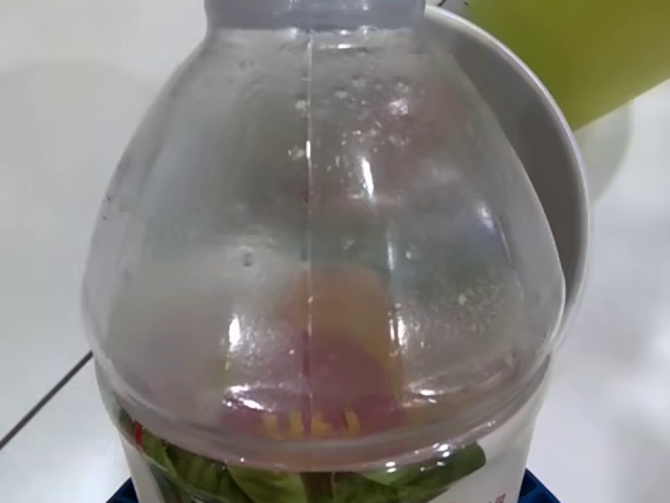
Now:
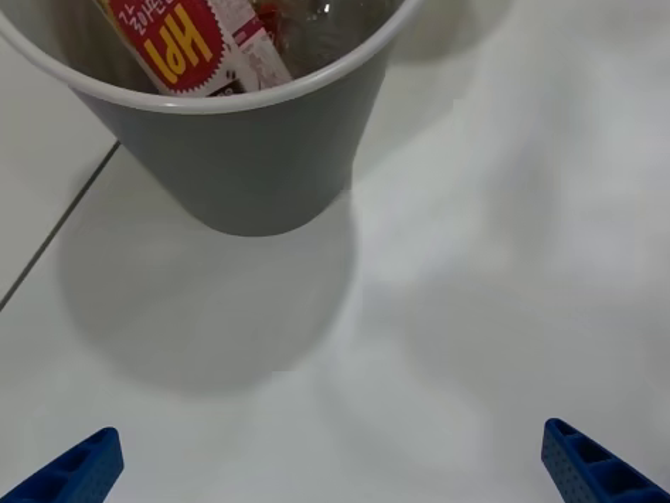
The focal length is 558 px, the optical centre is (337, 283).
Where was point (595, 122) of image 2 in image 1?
[647, 318]
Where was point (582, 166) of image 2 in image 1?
[623, 360]
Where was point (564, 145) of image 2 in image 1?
[612, 335]
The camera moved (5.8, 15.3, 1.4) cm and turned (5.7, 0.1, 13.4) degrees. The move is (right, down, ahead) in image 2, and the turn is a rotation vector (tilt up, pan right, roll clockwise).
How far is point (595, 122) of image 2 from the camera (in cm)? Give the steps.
In image 1: (647, 318)
Lens distortion: small
Without the rotation = (647, 318) rotated by (-5.7, -0.1, -13.4) degrees = (653, 300)
Shift in y = 300 - 122 = 178 px
Pixels from centre = 300 - 283 = 17 px
Depth = (focal length * move down - pixels from centre * move ahead) / shift = (558 * 15.3 - 17 * 1.4) / 178 = (8537.4 - 23.8) / 178 = 8513.6 / 178 = 47.8 cm
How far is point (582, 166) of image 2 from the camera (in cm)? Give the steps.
In image 1: (623, 360)
Lens distortion: small
Without the rotation = (623, 360) rotated by (-5.7, -0.1, -13.4) degrees = (642, 347)
Shift in y = 347 - 166 = 181 px
Pixels from centre = 347 - 283 = 64 px
Depth = (focal length * move down - pixels from centre * move ahead) / shift = (558 * 15.3 - 64 * 1.4) / 181 = (8537.4 - 89.6) / 181 = 8447.8 / 181 = 46.7 cm
